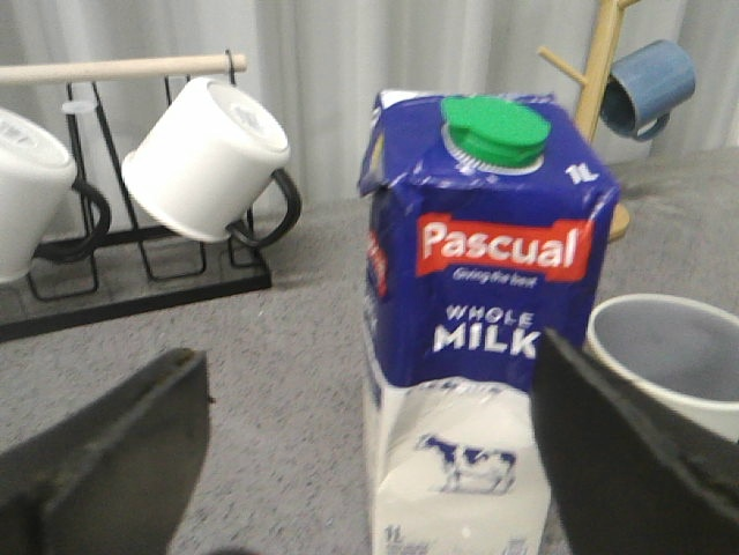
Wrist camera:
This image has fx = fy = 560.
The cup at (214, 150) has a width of 0.12 m.
